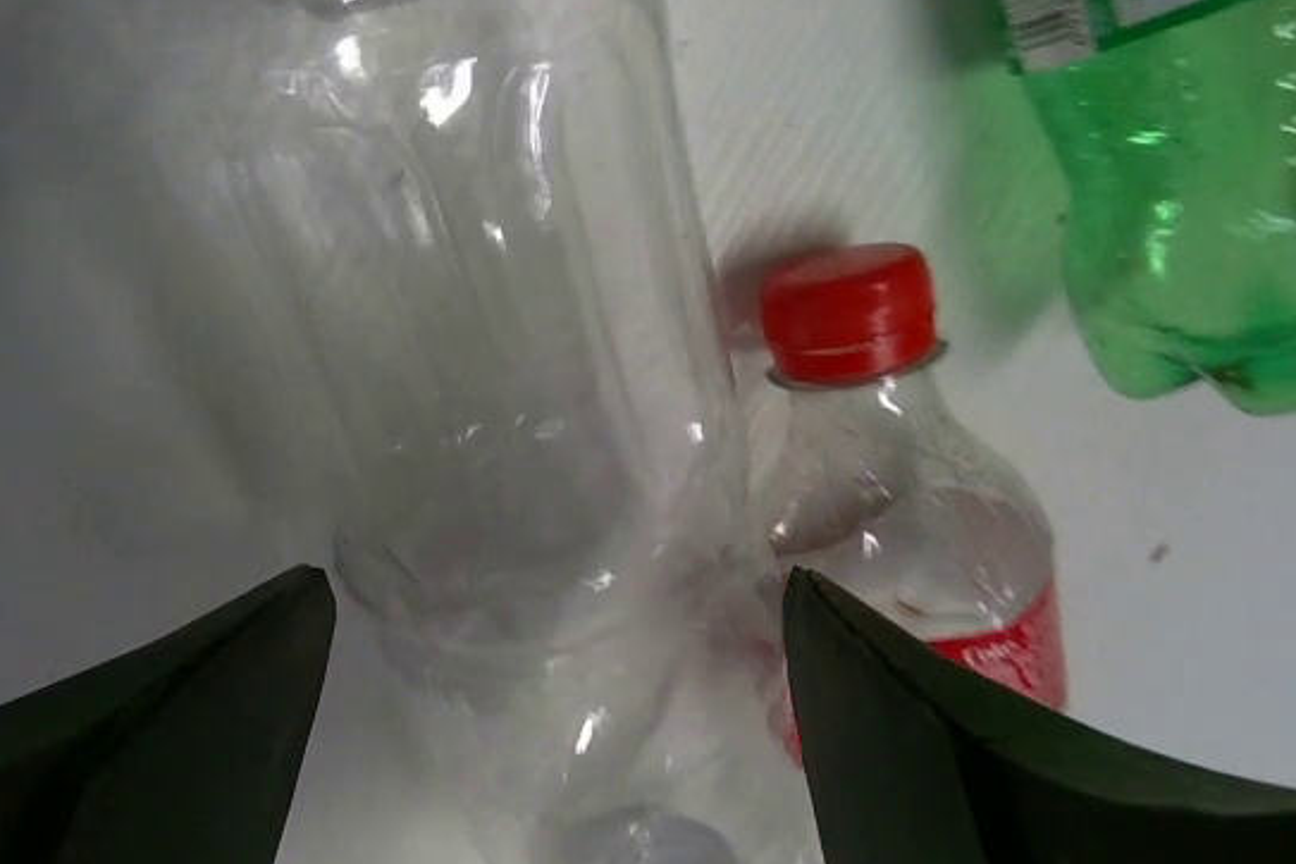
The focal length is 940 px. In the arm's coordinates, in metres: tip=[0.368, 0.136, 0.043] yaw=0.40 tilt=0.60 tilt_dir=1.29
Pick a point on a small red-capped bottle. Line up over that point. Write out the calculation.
Small red-capped bottle: pixel (903, 516)
Where the gripper would land: (494, 506)
Gap right in the image ≈ 0.066 m
Gap up in the image ≈ 0.002 m
Image right, in the arm's axes = (cos(yaw), sin(yaw)) = (cos(0.40), sin(0.40)) = (0.921, 0.389)
Image up, in the arm's axes = (-sin(yaw), cos(yaw)) = (-0.389, 0.921)
Move = gap right * image right + gap up * image up = 0.066 * (0.921, 0.389) + 0.002 * (-0.389, 0.921) = (0.060, 0.028) m
New position = tip + move = (0.368, 0.136) + (0.060, 0.028) = (0.428, 0.164) m
Distance to move = sqrt(0.060^2 + 0.028^2) = 0.066 m
Lined up before the move (within 0.02 m)? 0.066 >= 0.02, so no
